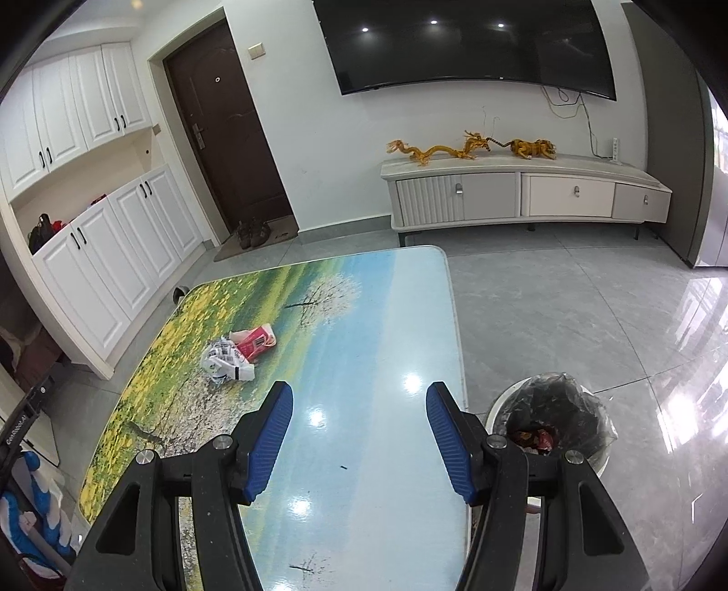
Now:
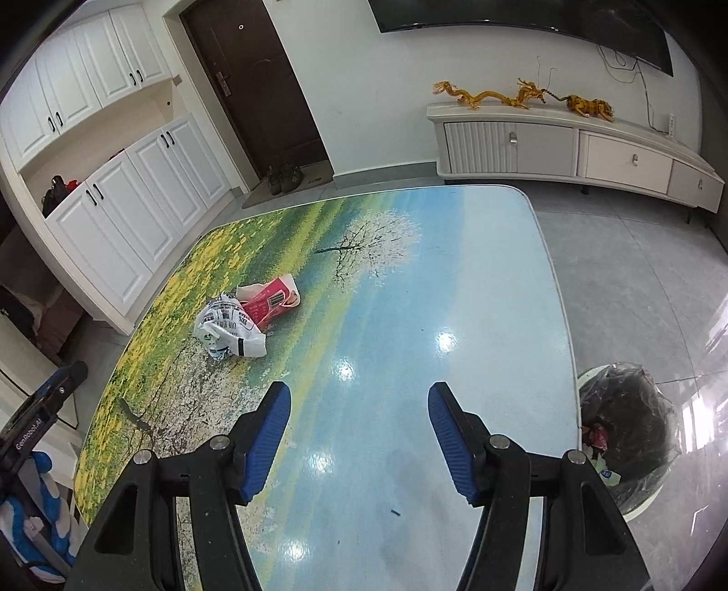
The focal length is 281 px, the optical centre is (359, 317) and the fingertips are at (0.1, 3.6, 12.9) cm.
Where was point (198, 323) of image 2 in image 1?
[204, 358]
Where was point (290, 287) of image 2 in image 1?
[269, 333]
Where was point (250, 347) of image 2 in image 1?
[243, 373]
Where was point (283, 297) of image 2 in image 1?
[264, 339]
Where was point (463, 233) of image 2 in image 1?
[391, 289]
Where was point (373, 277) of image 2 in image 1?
[326, 324]
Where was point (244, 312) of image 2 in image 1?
[237, 349]
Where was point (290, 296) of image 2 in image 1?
[269, 339]
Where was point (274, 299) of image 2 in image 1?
[258, 341]
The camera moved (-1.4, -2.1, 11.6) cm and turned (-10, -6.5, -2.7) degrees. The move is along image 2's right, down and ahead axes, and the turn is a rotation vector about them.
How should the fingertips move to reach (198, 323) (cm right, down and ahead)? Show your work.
Same point in image 1: (204, 358)
Lens distortion: too large to triangulate
Depth by eye ~ 23.7 cm
Right of the camera ~ -15.4 cm
Down from the camera ~ 0.6 cm
Offset = (right, down, depth) - fingertips = (-15.4, 0.6, 23.7) - (0.1, 3.6, 12.9) = (-15.5, -3.0, 10.8) cm
Is that point where the fingertips would close? no
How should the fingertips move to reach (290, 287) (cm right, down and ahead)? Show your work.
Same point in image 1: (269, 333)
Lens distortion: too large to triangulate
Depth by eye ~ 26.5 cm
Right of the camera = (x - centre x) * depth / focal length = (290 - 359) * 26.5 / 281 = -6.5 cm
Down from the camera = (y - centre y) * depth / focal length = (287 - 317) * 26.5 / 281 = -2.8 cm
Offset = (right, down, depth) - fingertips = (-6.5, -2.8, 26.5) - (0.1, 3.6, 12.9) = (-6.6, -6.4, 13.6) cm
Is that point where the fingertips would close? no
